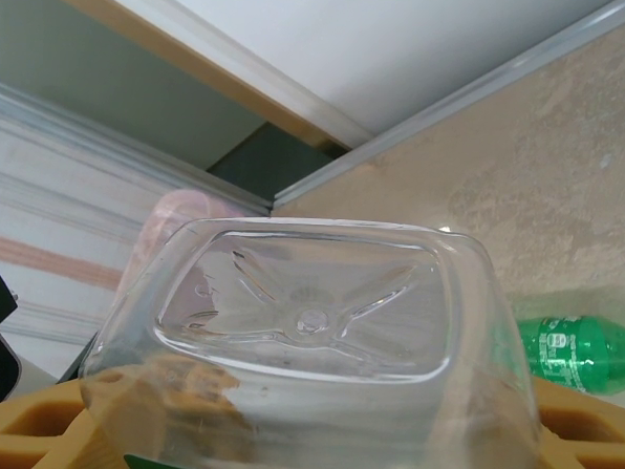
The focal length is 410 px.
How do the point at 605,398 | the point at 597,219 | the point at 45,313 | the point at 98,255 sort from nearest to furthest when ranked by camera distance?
the point at 605,398
the point at 597,219
the point at 45,313
the point at 98,255

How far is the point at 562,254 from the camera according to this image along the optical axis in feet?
1.343

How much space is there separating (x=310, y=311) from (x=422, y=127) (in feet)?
1.954

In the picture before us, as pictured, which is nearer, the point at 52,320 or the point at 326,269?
the point at 326,269

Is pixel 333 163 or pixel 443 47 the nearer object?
pixel 443 47

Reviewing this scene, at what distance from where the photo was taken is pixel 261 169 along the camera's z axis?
9.171 ft

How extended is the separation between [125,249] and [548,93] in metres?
0.713

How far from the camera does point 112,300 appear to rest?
2.380 ft

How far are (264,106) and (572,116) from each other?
50.1 cm

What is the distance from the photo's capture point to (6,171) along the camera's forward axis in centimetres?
67.5

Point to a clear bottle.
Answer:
(311, 320)

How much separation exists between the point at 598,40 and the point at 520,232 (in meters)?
0.231

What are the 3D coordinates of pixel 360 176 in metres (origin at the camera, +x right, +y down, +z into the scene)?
(0.083, -0.100, 0.717)

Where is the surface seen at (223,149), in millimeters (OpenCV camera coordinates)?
(-660, -633, 3065)

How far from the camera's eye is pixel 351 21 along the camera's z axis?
1.920 feet

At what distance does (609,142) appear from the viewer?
1.348ft

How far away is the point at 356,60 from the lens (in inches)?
25.58

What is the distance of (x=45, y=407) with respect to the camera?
2.79 inches
